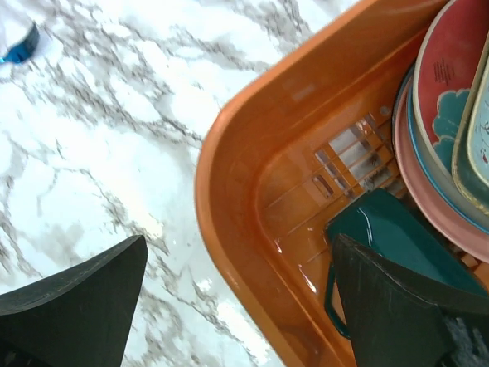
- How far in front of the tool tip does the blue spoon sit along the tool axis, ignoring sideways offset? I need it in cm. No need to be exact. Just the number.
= 29
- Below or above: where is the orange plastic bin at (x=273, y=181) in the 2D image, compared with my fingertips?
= above
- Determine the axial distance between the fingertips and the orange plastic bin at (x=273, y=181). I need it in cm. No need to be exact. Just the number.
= 14
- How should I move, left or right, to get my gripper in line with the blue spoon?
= left
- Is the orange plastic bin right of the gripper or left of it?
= right
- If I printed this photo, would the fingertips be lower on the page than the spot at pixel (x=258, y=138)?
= yes
